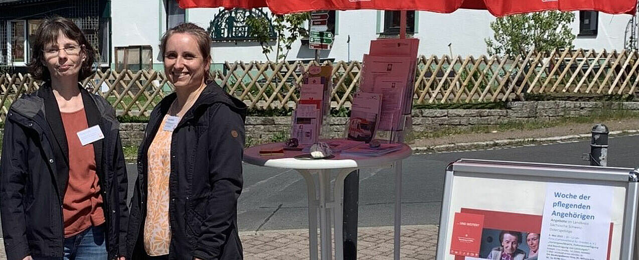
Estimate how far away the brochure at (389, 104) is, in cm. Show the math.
Opposite edges: (390, 76), (386, 130)
Physical span ~ 28.3 cm
Span in the image = sqrt((390 - 386)**2 + (130 - 76)**2) = 54 px
Focal length ~ 710 px
Distance = focal length * physical span / span in the image = 710 * 28.3 / 54 = 372.1 cm
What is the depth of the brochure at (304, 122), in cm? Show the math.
Opposite edges: (306, 104), (306, 145)
Physical span ~ 21.7 cm
Span in the image = 145 - 104 = 41 px
Distance = focal length * physical span / span in the image = 710 * 21.7 / 41 = 375.8 cm
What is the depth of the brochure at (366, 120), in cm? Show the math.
Opposite edges: (369, 92), (359, 141)
Physical span ~ 26.1 cm
Span in the image = sqrt((369 - 359)**2 + (141 - 92)**2) = 50 px
Distance = focal length * physical span / span in the image = 710 * 26.1 / 50 = 370.6 cm
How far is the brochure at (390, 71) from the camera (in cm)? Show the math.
Opposite edges: (360, 74), (412, 74)
Physical span ~ 27.6 cm
Span in the image = 412 - 360 = 52 px
Distance = focal length * physical span / span in the image = 710 * 27.6 / 52 = 376.8 cm
